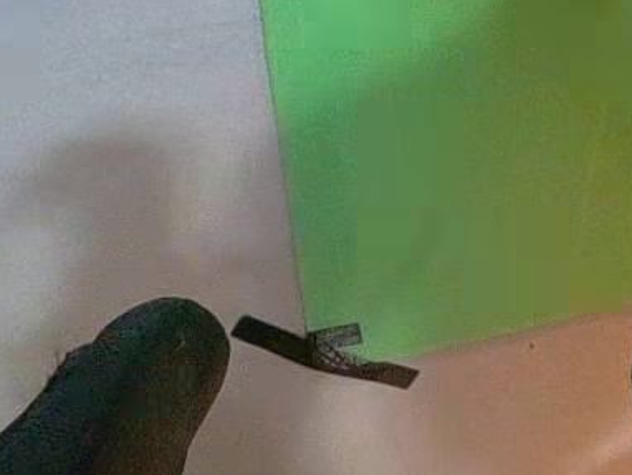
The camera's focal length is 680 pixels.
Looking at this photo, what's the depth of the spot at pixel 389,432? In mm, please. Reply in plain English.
The depth of the spot at pixel 389,432 is 442 mm.

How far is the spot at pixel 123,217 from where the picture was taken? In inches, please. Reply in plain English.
From the viewpoint of this photo, the spot at pixel 123,217 is 12.5 in away.

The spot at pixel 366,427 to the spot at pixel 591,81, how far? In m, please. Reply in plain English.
The straight-line distance between the spot at pixel 366,427 and the spot at pixel 591,81 is 0.250 m.

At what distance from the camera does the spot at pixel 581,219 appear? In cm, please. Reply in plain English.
Measured from the camera, the spot at pixel 581,219 is 37.6 cm away.

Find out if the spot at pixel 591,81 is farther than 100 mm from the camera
yes

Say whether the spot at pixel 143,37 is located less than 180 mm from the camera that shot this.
no

